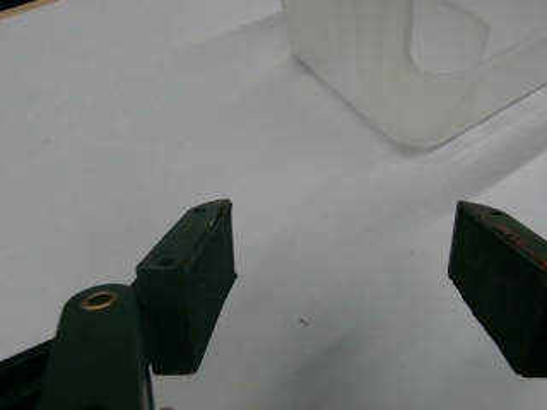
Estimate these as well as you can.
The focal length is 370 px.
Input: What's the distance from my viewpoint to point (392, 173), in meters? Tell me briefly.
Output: About 0.182 m from the camera.
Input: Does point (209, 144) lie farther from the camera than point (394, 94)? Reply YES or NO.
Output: YES
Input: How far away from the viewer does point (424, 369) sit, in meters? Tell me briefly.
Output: Maybe 0.129 m.
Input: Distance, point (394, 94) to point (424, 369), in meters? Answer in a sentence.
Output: My estimate is 0.116 m.
